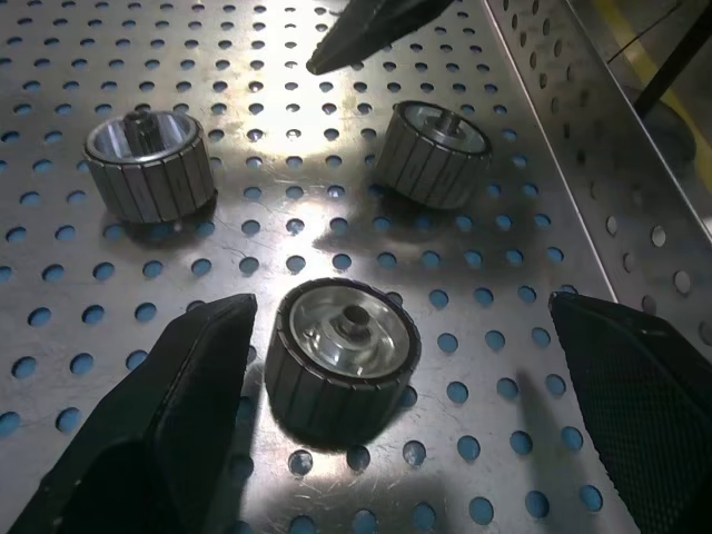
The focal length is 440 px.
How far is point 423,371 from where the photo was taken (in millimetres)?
127

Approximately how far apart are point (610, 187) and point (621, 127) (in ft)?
0.07

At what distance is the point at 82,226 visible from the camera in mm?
145

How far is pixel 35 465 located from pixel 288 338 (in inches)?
2.85

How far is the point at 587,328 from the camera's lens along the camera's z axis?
86 millimetres

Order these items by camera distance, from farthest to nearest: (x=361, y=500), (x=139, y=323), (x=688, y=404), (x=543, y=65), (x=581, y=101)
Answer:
(x=543, y=65)
(x=581, y=101)
(x=139, y=323)
(x=361, y=500)
(x=688, y=404)

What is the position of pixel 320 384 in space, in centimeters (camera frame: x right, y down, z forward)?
(-0.8, 2.5, 9.6)

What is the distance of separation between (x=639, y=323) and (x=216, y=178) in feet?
0.46

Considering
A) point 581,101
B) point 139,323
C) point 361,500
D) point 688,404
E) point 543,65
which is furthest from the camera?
point 543,65

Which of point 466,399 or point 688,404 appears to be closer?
point 688,404

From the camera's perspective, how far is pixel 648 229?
0.13m

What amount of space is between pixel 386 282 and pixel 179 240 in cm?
7.0

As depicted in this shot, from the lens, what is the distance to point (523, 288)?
14.7 centimetres

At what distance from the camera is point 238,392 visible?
9.0cm

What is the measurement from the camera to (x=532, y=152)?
18.2 centimetres

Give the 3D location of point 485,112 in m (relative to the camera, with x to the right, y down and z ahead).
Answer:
(0.057, -0.069, 0.194)

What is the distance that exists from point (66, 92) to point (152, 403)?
0.575 feet

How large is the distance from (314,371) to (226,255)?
6.4 centimetres

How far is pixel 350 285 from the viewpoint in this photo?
0.379 ft

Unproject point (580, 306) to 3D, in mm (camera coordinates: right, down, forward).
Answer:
(47, 8, 90)

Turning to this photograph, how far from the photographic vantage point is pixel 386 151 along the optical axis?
0.481 ft

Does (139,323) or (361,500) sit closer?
(361,500)
